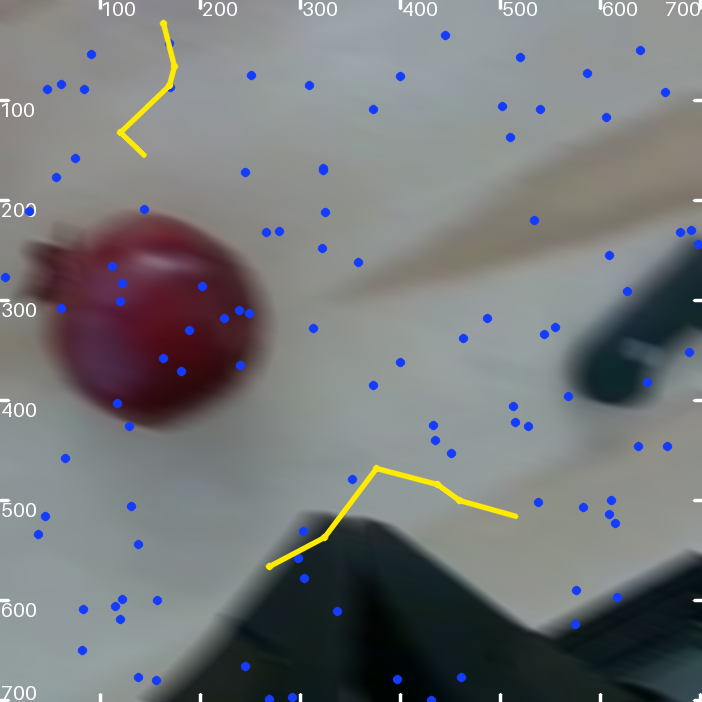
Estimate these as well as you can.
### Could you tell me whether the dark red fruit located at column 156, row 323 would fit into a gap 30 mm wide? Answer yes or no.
No

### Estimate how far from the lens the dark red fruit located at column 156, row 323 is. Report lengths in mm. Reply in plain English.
177 mm or so.

